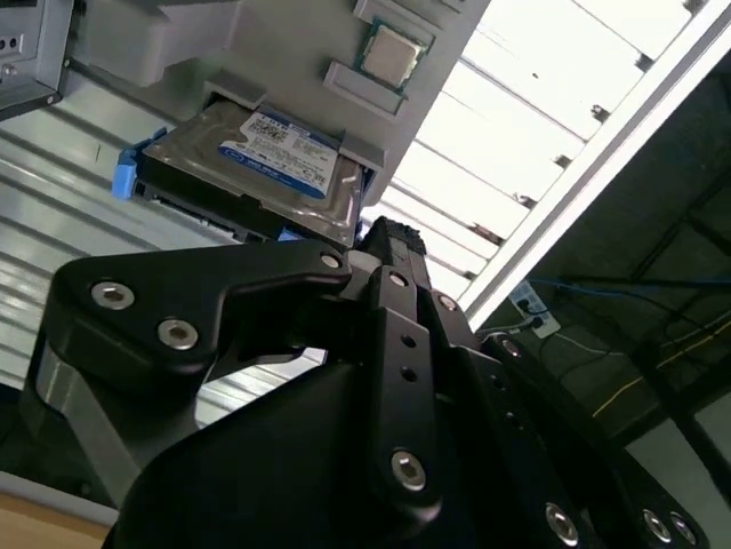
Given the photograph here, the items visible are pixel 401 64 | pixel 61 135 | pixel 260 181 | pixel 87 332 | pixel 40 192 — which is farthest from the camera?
pixel 40 192

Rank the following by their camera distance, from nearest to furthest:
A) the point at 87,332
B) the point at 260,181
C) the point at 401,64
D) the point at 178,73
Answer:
1. the point at 87,332
2. the point at 260,181
3. the point at 401,64
4. the point at 178,73

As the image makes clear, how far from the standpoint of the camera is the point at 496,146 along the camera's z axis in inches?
13.45

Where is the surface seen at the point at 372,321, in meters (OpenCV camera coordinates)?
(0.002, 0.011, 0.097)

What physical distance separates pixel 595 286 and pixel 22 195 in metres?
1.380

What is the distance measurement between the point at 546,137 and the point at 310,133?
0.175 m

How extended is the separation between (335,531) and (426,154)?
0.318 m

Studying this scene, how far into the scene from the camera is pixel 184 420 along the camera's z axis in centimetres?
7.1

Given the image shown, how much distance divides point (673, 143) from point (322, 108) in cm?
116.6

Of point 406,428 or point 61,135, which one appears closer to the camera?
point 406,428

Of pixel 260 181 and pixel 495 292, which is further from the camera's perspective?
pixel 495 292

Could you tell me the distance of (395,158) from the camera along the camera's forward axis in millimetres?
341

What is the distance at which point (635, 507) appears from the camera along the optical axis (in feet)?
0.262

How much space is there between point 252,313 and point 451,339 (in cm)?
4.7

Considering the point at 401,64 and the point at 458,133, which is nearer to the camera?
the point at 401,64

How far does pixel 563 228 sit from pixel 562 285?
1.049m

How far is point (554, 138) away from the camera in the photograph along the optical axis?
13.25 inches

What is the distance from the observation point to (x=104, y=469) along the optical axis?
66 mm

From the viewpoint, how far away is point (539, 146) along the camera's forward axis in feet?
1.118

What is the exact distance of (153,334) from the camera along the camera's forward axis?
6.9cm

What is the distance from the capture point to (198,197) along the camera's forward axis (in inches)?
8.01

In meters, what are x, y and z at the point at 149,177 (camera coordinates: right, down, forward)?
(-0.095, -0.042, 0.199)

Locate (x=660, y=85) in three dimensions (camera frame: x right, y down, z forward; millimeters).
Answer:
(207, -130, 312)
